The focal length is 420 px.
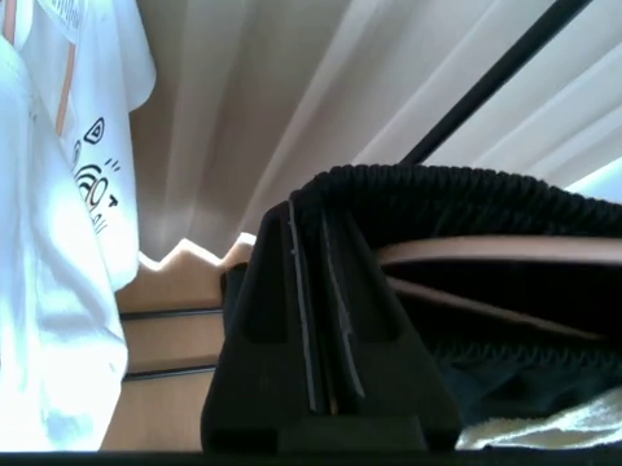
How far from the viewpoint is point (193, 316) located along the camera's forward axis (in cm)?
120.6

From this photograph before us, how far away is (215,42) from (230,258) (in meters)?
0.803

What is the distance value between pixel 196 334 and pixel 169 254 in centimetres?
26.2

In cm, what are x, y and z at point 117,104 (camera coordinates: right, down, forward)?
(-22.1, -14.7, 45.8)

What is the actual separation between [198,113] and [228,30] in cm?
18.7

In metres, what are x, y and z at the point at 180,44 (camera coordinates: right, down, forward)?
(-0.191, -0.277, 0.597)

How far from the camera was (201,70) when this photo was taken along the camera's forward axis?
650 mm

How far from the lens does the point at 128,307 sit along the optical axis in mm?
1141

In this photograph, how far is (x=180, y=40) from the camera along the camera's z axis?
0.590m

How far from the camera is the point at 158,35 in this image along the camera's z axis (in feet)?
1.891

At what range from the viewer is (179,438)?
108.1 centimetres

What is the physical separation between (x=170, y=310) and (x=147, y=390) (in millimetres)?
224

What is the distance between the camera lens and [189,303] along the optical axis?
1.219 m

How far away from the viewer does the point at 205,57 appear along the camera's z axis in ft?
2.065

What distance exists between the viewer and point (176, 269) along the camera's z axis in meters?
1.255

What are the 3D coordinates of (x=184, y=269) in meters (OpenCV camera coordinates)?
(-0.391, 0.113, 1.265)
